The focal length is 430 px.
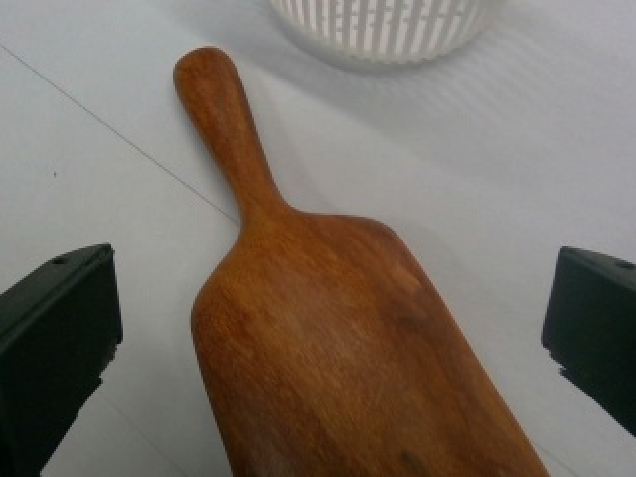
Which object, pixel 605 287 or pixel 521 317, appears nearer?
pixel 605 287

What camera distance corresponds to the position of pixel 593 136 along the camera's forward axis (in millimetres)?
195

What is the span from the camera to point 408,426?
122 mm

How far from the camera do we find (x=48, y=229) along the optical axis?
0.644 ft

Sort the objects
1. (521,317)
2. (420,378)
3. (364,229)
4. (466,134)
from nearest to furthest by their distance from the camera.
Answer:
(420,378), (364,229), (521,317), (466,134)

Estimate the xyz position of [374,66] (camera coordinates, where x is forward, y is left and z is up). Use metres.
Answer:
(0.210, -0.027, 0.083)

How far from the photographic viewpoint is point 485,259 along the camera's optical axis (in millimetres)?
184

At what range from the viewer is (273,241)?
0.494 ft

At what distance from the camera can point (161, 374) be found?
0.177 meters

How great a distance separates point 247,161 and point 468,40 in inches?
4.62

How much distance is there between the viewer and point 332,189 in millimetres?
195

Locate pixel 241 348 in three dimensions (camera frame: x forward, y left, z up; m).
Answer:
(0.137, 0.025, -0.035)

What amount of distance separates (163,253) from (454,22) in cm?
16.0

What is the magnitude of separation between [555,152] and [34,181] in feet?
0.798

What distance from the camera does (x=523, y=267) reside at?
18.2 centimetres

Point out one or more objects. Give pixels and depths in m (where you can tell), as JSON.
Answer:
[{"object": "white slatted basket", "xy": [380, 20]}, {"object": "brown wooden paddle", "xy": [326, 299], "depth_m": 0.139}]

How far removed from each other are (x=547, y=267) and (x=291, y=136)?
0.124m

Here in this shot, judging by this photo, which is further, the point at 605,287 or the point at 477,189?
the point at 477,189
